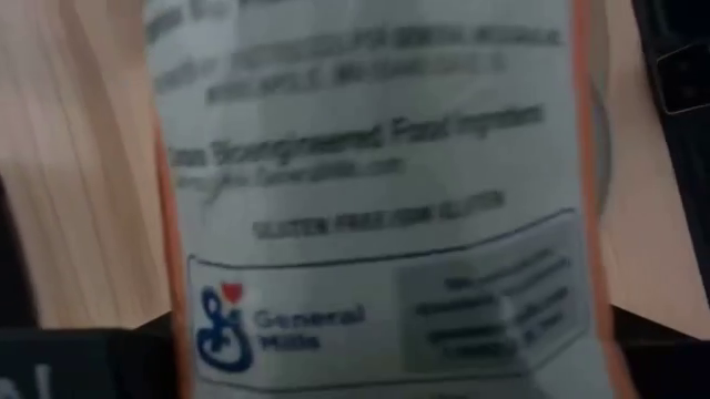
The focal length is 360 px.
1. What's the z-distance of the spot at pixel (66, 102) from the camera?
0.333 m.
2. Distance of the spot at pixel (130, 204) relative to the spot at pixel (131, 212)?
0.007 m.
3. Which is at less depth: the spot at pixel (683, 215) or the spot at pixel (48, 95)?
The spot at pixel (683, 215).
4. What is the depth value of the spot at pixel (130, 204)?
0.332 m.
